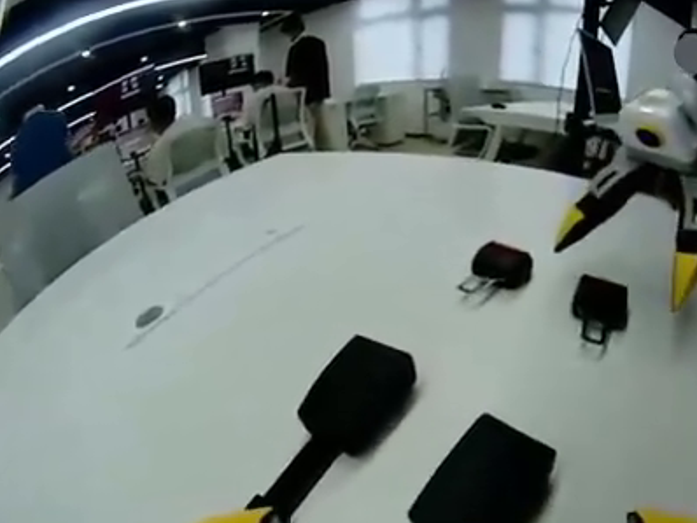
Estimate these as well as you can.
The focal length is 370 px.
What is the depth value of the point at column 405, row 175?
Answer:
0.69 meters
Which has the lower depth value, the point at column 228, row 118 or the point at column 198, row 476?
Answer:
The point at column 198, row 476
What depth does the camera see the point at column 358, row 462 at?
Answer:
0.20 meters
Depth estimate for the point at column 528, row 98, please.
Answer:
3.44 meters
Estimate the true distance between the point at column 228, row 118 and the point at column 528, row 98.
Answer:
2.99 meters
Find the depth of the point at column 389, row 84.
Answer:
4.35 meters
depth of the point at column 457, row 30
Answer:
3.64 meters
